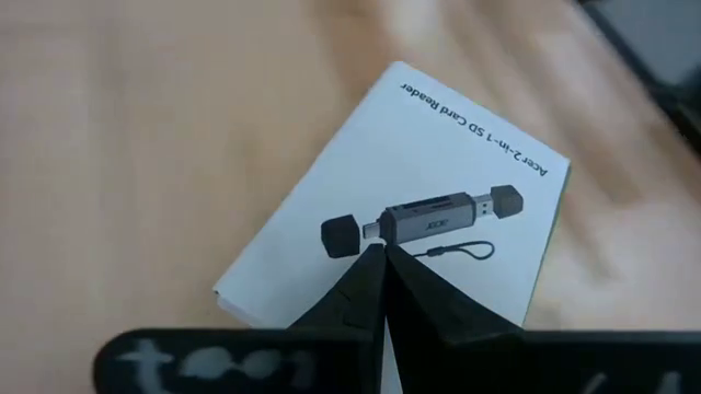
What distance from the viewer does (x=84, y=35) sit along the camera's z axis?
123mm

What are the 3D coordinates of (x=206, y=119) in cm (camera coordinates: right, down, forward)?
(-5.0, -2.8, 12.1)

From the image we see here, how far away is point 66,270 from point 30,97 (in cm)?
5.9

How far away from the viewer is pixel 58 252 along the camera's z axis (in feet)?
0.316

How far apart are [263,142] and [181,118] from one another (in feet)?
0.093

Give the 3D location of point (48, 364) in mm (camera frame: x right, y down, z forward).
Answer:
(-75, 41, 87)

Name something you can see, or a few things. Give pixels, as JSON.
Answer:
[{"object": "flat white card reader box", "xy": [401, 208]}]

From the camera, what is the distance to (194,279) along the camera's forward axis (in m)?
0.101

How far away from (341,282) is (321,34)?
0.367ft

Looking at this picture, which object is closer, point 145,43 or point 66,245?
point 66,245

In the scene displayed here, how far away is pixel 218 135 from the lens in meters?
0.120

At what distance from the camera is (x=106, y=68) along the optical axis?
0.120m

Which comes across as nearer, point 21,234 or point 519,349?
point 519,349

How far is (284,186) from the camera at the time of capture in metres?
0.118

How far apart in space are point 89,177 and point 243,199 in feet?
0.149

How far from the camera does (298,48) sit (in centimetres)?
14.1

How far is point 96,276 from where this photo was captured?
9.6 centimetres

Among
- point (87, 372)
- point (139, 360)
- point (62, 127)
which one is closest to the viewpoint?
point (139, 360)
